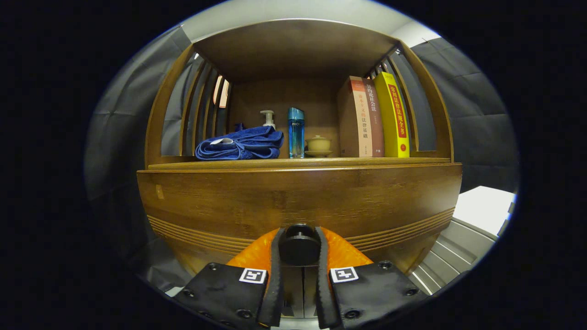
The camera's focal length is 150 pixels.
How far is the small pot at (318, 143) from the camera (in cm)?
47.6
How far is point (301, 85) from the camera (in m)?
0.52
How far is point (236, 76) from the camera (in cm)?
46.0
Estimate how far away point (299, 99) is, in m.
0.53
